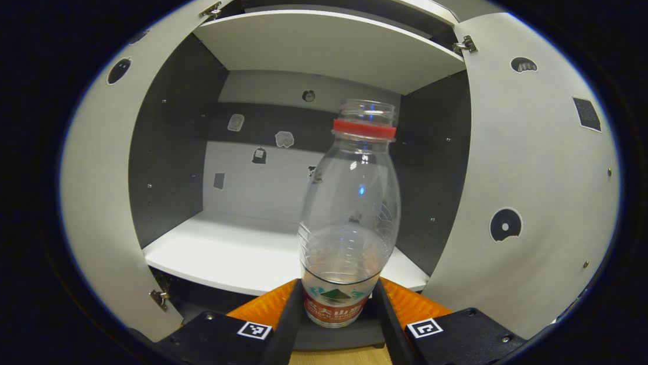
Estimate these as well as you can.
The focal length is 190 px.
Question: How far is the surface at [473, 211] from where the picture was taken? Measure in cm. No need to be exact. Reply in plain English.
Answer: The range from the camera to the surface at [473, 211] is 19 centimetres.

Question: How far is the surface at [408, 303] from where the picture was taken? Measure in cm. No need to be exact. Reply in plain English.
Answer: The distance from the camera to the surface at [408, 303] is 8 centimetres.

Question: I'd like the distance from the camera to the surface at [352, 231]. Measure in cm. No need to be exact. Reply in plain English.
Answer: From the lens, the surface at [352, 231] is about 8 centimetres away.

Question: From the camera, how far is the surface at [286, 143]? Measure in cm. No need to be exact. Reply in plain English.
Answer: The image puts the surface at [286, 143] at a depth of 44 centimetres.

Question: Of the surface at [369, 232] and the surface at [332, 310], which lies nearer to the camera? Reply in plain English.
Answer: Between the surface at [369, 232] and the surface at [332, 310], the lens is nearest to the surface at [369, 232].

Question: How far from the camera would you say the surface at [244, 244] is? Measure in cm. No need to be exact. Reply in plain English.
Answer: Looking through the camera, the surface at [244, 244] is about 32 centimetres away.

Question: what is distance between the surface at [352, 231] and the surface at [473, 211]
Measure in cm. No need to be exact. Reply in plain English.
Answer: The distance from the surface at [352, 231] to the surface at [473, 211] is 21 centimetres.

